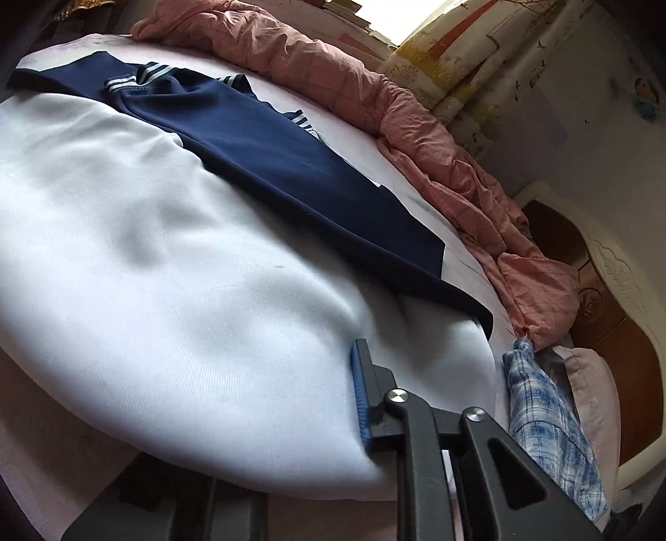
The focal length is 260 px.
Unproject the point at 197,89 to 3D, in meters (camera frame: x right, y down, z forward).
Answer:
(-0.151, -0.213, 0.196)

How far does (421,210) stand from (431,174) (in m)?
0.20

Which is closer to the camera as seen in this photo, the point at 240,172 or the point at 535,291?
the point at 240,172

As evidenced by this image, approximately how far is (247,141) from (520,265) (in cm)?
60.8

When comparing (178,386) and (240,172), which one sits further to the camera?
(240,172)

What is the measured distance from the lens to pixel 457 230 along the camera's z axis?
54.2cm

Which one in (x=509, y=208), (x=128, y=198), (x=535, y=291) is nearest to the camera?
(x=128, y=198)

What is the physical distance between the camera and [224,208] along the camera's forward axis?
126 millimetres

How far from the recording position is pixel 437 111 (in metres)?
0.75

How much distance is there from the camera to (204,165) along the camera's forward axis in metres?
0.14

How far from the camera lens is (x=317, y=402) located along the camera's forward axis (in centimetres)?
8.4

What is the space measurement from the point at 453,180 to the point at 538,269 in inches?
12.29

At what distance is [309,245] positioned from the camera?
148mm

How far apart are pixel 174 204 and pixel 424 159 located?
0.64 m

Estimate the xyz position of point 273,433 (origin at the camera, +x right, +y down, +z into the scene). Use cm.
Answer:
(-1.8, 4.8, 6.9)

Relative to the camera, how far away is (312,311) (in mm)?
112

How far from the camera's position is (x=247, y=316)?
0.310 feet
